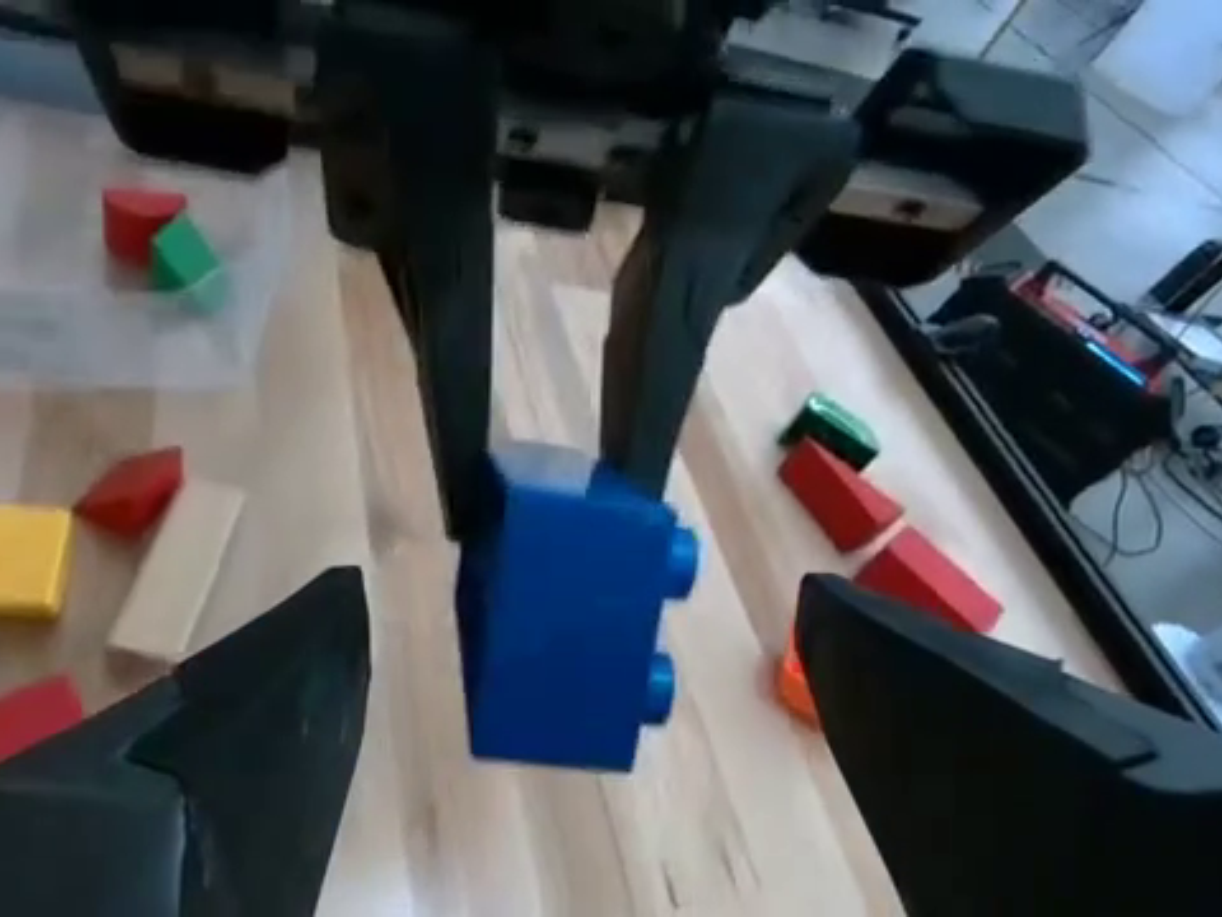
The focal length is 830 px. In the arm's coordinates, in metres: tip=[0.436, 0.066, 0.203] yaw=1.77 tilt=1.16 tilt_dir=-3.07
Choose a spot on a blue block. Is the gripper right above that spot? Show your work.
Blue block: at (581, 561)
Where the gripper would land: (596, 602)
Gap right in the picture ~ -0.006 m
Gap up in the picture ~ -0.003 m
Picture right, in the arm's axes = (cos(yaw), sin(yaw)) = (cos(1.77), sin(1.77)) = (-0.198, 0.980)
Picture up, in the arm's axes = (-sin(yaw), cos(yaw)) = (-0.980, -0.198)
Move = gap right * picture right + gap up * picture up = -0.006 * (-0.198, 0.980) + (-0.003) * (-0.980, -0.198) = (0.004, -0.005) m
New position = tip + move = (0.436, 0.066) + (0.004, -0.005) = (0.440, 0.061) m
Distance to move = sqrt(0.004**2 + (-0.005)**2) = 0.006 m
Lined up (within 0.02 m)? 0.006 < 0.02, so yes
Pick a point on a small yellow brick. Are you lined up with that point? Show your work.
Small yellow brick: at (14, 561)
Where the gripper would land: (596, 602)
Gap right in the picture ~ -0.135 m
Gap up in the picture ~ 0.107 m
Picture right, in the arm's axes = (cos(yaw), sin(yaw)) = (cos(1.77), sin(1.77)) = (-0.198, 0.980)
Picture up, in the arm's axes = (-sin(yaw), cos(yaw)) = (-0.980, -0.198)
Move = gap right * picture right + gap up * picture up = -0.135 * (-0.198, 0.980) + 0.107 * (-0.980, -0.198) = (-0.078, -0.153) m
New position = tip + move = (0.436, 0.066) + (-0.078, -0.153) = (0.358, -0.087) m
Distance to move = sqrt((-0.078)**2 + (-0.153)**2) = 0.172 m
Lined up (within 0.02 m)? 0.172 >= 0.02, so no
